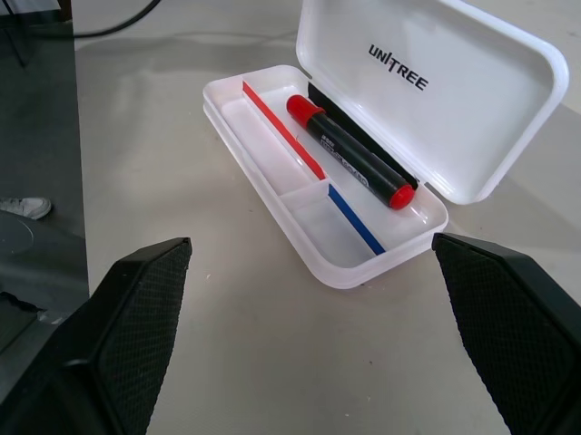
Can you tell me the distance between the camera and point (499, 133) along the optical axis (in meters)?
0.182

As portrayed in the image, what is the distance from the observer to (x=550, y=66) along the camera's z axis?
0.147 m

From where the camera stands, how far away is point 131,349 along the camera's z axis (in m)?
0.064

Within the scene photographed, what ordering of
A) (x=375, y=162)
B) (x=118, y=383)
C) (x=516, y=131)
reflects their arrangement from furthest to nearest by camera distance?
(x=375, y=162), (x=516, y=131), (x=118, y=383)

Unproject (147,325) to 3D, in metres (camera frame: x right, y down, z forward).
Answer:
(-0.027, 0.021, 0.071)

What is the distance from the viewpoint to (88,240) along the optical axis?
0.226m

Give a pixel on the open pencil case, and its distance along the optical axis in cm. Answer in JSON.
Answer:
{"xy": [272, 195], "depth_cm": 22.9}

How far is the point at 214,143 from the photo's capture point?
11.21 inches

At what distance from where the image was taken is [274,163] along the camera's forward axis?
0.265 meters

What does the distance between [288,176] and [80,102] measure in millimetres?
212

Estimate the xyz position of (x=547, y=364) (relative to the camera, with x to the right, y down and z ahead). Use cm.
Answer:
(4.4, 2.4, 5.9)

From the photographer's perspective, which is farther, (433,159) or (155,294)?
(433,159)

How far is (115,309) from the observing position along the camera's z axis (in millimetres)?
62

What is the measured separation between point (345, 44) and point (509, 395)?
0.766 feet

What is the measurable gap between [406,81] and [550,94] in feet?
0.265

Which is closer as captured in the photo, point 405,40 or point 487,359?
point 487,359

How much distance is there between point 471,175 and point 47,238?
41.8cm

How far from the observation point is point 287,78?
311mm
